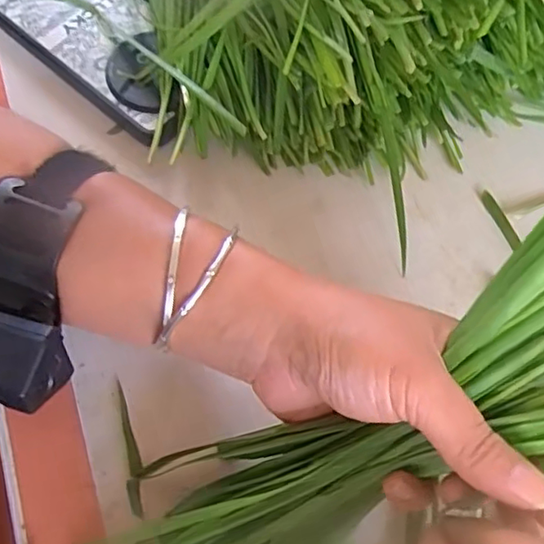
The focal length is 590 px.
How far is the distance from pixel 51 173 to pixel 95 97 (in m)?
0.115

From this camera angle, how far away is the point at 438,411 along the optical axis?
20.0 cm

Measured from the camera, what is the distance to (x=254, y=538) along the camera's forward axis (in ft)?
0.766

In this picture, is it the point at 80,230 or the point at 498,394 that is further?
the point at 80,230

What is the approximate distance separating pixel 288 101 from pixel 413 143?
7.8cm

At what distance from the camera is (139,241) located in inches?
9.48

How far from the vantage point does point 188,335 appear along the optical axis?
0.786 ft

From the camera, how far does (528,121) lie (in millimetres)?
363

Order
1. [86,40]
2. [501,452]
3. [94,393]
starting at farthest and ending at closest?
[86,40] → [94,393] → [501,452]

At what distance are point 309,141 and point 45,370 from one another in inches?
7.45

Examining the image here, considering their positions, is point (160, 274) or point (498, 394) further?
point (160, 274)

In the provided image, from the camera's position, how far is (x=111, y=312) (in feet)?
0.793

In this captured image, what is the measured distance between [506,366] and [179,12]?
11.27 inches

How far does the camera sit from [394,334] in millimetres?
216

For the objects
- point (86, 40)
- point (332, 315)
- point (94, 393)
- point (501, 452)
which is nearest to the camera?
point (501, 452)

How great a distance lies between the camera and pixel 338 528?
239mm

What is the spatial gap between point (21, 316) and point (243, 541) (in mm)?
127

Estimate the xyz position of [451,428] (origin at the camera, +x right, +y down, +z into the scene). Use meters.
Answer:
(0.060, 0.053, 0.199)

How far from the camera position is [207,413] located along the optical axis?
0.286 m

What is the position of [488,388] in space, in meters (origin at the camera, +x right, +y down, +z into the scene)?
(0.077, 0.041, 0.210)

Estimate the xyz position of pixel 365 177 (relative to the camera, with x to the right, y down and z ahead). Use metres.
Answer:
(0.053, -0.054, 0.340)

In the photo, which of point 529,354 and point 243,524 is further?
point 243,524

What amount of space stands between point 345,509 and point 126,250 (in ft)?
0.450
